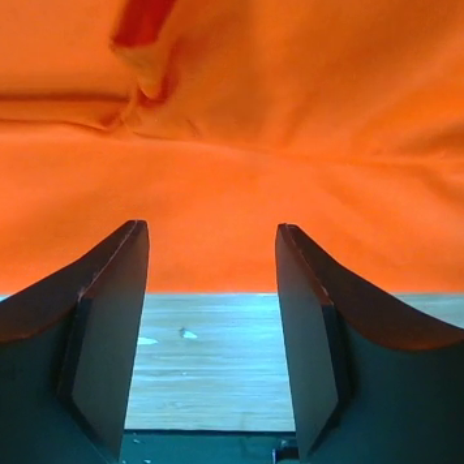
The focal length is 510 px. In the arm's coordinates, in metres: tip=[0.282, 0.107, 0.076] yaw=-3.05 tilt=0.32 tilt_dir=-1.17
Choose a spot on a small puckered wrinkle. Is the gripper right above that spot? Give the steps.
Small puckered wrinkle: pixel (145, 74)
Spot straight below the gripper: (227, 131)
Error right in the image ≈ -0.031 m
Error up in the image ≈ 0.023 m
Image right, in the arm's axes = (cos(yaw), sin(yaw)) = (cos(-3.05), sin(-3.05)) = (-0.996, -0.091)
Image up, in the arm's axes = (-sin(yaw), cos(yaw)) = (0.091, -0.996)
Move = error right · image right + error up · image up = -0.031 · (-0.996, -0.091) + 0.023 · (0.091, -0.996) = (0.033, -0.020) m
Target = tip + move = (0.282, 0.107) + (0.033, -0.020) = (0.315, 0.087) m
Length of the move = √(0.033² + (-0.020)²) = 0.039 m
Lined up (within 0.02 m)? 0.039 ≥ 0.02, so no
